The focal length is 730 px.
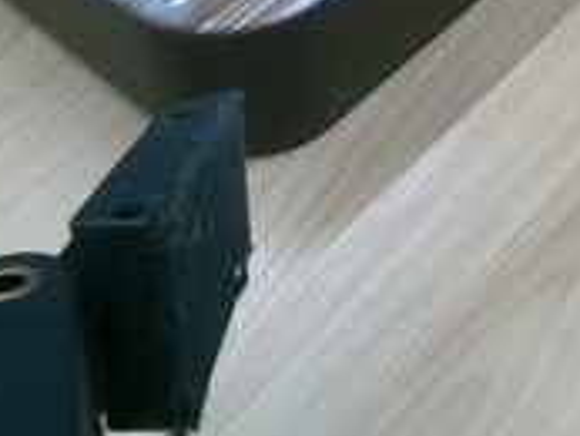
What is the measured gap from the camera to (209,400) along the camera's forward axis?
22.2 centimetres

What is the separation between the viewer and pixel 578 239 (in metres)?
0.236

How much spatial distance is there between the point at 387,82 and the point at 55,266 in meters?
0.214

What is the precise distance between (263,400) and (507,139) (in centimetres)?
12.6

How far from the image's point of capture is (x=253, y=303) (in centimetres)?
23.6

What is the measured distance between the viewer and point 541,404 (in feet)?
0.691

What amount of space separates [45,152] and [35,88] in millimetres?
32

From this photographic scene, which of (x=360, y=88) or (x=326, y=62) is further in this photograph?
(x=360, y=88)

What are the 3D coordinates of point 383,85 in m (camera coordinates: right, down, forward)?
(0.037, -0.051, 0.276)

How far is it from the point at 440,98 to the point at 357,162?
0.043 meters

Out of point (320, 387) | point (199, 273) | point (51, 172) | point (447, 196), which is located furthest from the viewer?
point (51, 172)

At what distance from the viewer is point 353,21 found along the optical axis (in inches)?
9.14

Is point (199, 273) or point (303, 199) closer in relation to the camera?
point (199, 273)

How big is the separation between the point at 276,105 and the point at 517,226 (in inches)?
3.57

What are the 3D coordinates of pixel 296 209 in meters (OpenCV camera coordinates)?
(0.003, -0.003, 0.252)

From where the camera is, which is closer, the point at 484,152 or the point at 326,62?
the point at 326,62

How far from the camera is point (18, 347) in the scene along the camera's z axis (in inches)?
2.73

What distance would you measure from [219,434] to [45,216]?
9.8cm

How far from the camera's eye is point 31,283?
0.078 m

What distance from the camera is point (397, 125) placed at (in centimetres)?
26.6

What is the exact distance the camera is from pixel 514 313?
0.225m

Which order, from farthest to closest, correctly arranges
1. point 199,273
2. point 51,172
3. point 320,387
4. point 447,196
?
point 51,172
point 447,196
point 320,387
point 199,273

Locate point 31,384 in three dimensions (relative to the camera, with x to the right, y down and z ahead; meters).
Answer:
(-0.021, 0.014, 0.065)
